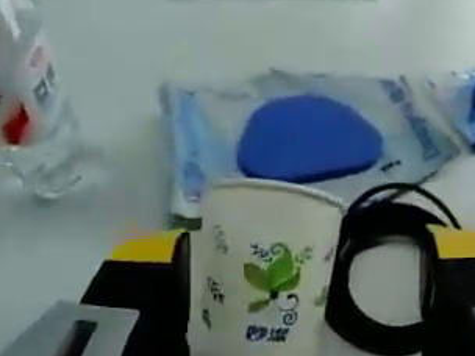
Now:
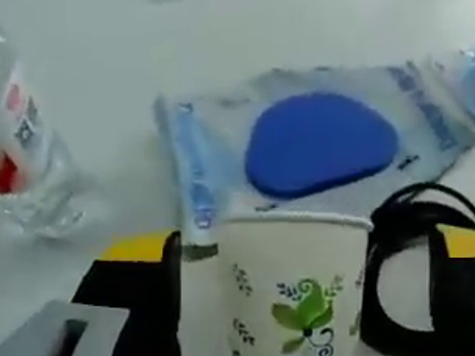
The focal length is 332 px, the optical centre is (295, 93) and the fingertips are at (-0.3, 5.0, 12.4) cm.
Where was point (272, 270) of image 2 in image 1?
[247, 232]
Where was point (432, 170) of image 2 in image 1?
[413, 176]
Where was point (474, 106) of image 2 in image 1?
[460, 123]
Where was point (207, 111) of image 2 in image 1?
[207, 101]
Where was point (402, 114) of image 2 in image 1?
[389, 122]
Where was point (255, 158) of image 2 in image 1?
[247, 147]
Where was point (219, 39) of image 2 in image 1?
[225, 40]
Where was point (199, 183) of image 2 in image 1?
[192, 161]
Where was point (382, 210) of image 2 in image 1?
[360, 203]
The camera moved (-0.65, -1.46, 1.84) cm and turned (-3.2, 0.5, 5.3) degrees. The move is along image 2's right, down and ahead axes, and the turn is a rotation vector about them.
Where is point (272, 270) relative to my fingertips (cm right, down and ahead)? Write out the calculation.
Match in image 1: (247, 232)
Lens distortion: too large to triangulate
Depth by eye: about 10.8 cm
Right of the camera: about -0.8 cm
Down from the camera: about 6.4 cm
Offset = (right, down, depth) - fingertips = (-0.8, 6.4, 10.8) - (-0.3, 5.0, 12.4) = (-0.5, 1.4, -1.6) cm
Between the fingers? maybe
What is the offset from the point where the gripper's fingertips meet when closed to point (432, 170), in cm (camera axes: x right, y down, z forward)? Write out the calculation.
Match in image 1: (413, 176)
Lens distortion: too large to triangulate
Depth by eye: about 22.0 cm
Right of the camera: about 9.8 cm
Down from the camera: about 5.6 cm
Offset = (right, down, depth) - fingertips = (9.8, 5.6, 22.0) - (-0.3, 5.0, 12.4) = (10.1, 0.6, 9.6) cm
Between the fingers? no
